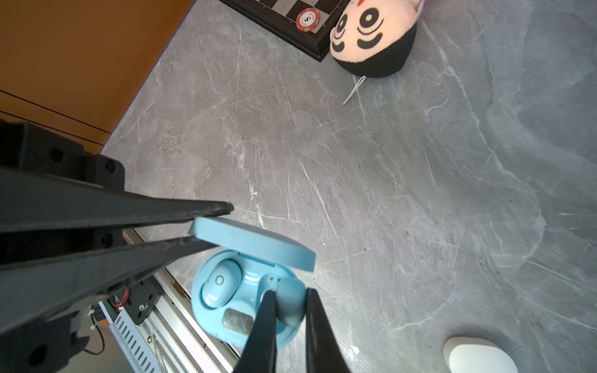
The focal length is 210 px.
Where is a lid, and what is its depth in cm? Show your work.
Location: (237, 236)
Endpoints: (193, 221), (314, 261)
Size in pixels = sqrt((314 - 193)**2 + (261 - 221)**2) = 127 px
Actual size ~ 5.2 cm
Depth = focal length * actual size / size in pixels = 210 * 5.2 / 127 = 8.6 cm
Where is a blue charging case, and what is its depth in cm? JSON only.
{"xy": [252, 267], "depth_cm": 10.8}
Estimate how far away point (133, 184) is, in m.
0.443
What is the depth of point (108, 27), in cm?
44.3
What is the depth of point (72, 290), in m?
0.068
